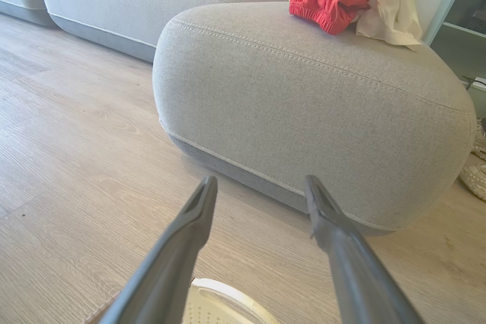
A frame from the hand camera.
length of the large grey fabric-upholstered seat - 53.9 centimetres
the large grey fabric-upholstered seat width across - 31.5 centimetres
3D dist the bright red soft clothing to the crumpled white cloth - 10.6 centimetres
